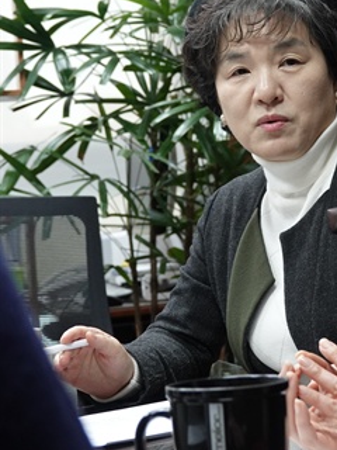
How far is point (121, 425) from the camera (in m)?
1.42
